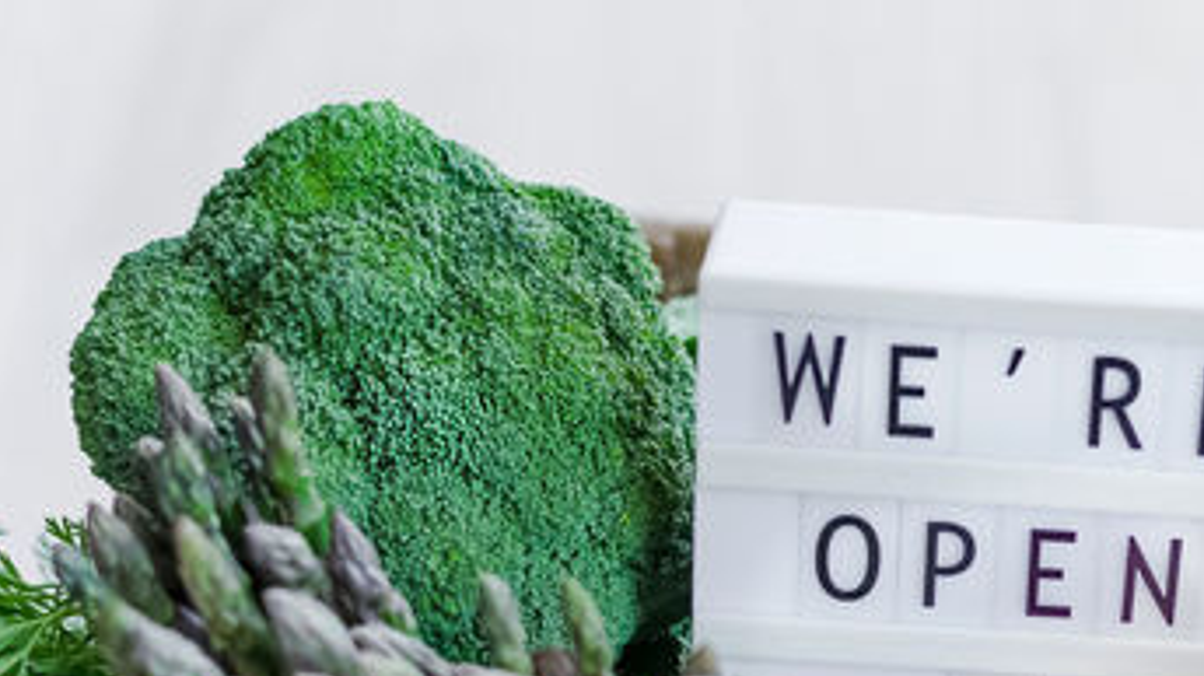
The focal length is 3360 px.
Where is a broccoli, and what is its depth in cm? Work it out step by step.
Position in the image: (428, 369)
Endpoints: (190, 229), (687, 516)
Size in pixels = √((687 - 190)² + (516 - 229)²) = 574 px
Physical size ≈ 14.5 cm
Distance from the camera = focal length × physical size / size in pixels = 3360 × 14.5 / 574 = 84.9 cm
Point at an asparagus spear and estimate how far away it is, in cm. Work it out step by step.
Position in the image: (285, 450)
Endpoints: (257, 352), (316, 548)
Size in pixels = √((316 - 257)² + (548 - 352)²) = 205 px
Physical size ≈ 4.7 cm
Distance from the camera = focal length × physical size / size in pixels = 3360 × 4.7 / 205 = 77.0 cm
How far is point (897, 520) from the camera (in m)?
0.821
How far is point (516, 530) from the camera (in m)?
0.849
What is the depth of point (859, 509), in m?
0.822
